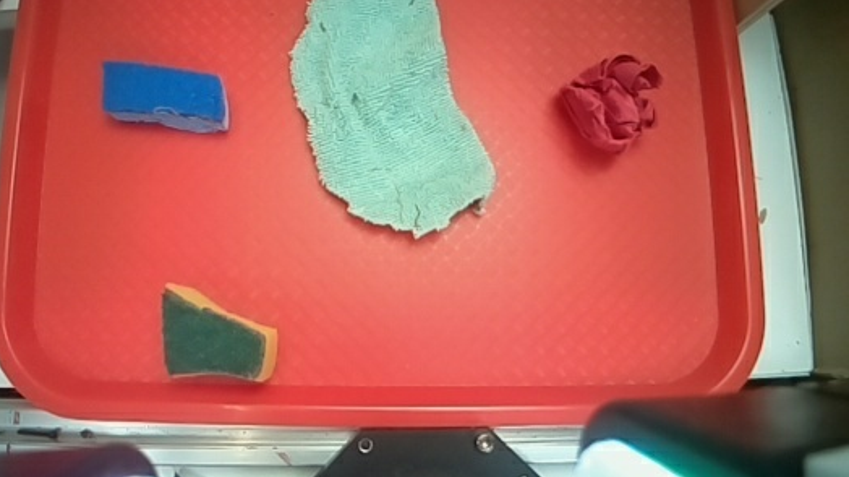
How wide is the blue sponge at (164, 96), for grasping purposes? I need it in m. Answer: 0.031 metres
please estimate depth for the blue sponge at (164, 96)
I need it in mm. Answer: 272 millimetres
